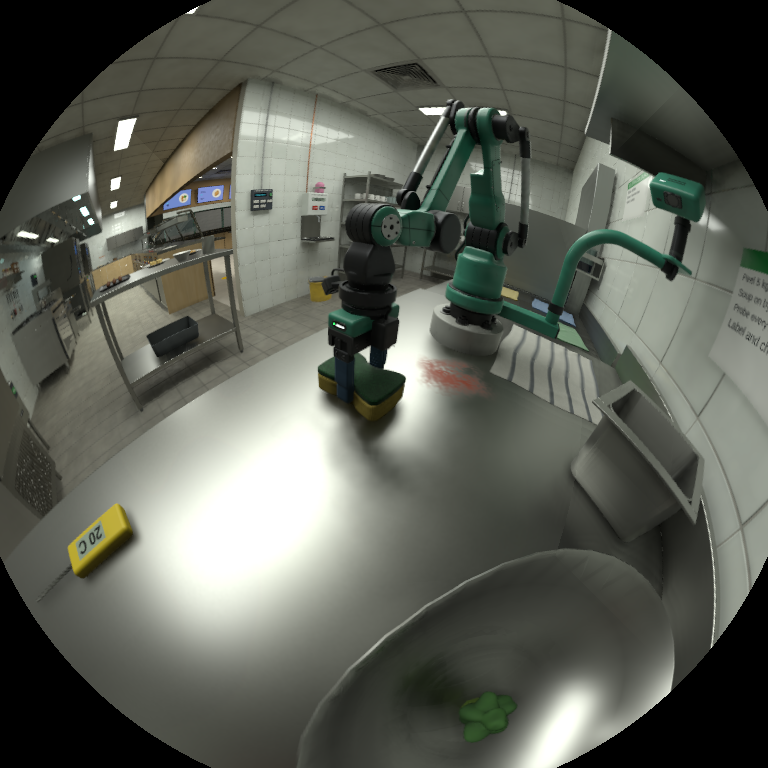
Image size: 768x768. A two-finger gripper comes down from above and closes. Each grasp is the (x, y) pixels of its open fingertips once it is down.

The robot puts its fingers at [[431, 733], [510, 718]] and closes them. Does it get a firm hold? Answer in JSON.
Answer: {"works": true}

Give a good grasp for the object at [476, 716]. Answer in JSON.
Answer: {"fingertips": [[441, 739], [503, 679]]}

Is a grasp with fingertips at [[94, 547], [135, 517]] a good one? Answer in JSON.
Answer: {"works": false, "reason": "finger_hits_object"}

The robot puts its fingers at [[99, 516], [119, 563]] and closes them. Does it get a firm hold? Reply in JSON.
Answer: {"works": true}

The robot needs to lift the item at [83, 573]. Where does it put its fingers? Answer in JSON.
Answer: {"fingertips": [[82, 529], [113, 572]]}

